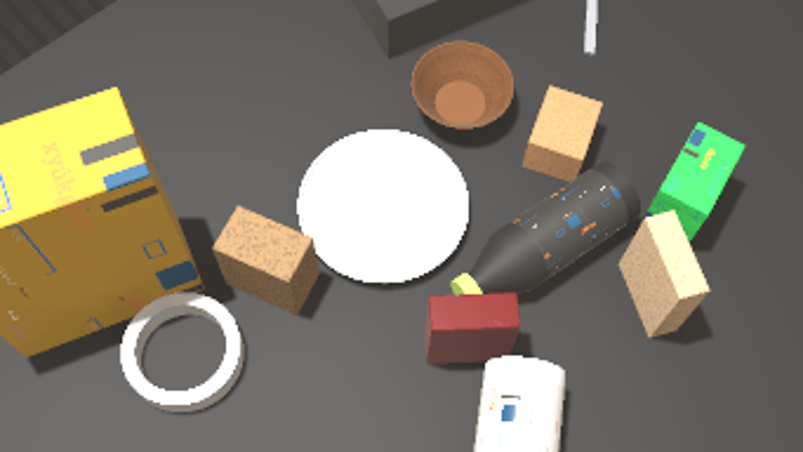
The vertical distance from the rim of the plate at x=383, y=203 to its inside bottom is 13 mm.
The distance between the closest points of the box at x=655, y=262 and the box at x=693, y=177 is 25 mm.
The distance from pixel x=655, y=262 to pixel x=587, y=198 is 86 mm.
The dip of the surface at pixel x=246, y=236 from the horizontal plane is 0 deg.
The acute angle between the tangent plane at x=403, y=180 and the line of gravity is 90 deg.
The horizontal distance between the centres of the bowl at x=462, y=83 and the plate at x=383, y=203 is 136 mm.
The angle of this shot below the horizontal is 65 deg.
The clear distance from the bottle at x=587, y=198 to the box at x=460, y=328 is 9 mm.
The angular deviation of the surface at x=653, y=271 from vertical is 1 deg.
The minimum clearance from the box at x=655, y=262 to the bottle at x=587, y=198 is 20 mm.
